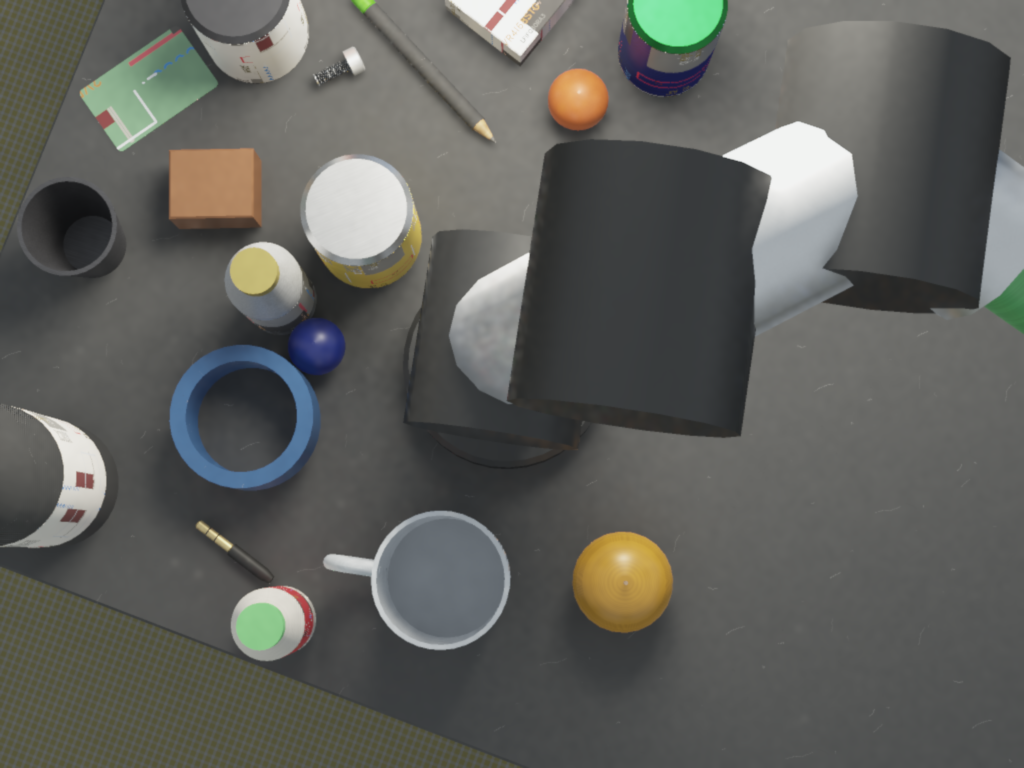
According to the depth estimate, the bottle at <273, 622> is 4 ft from the camera.
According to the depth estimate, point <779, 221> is 3 ft from the camera.
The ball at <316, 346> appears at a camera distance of 4 ft.
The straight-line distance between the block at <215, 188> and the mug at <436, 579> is 1 ft.
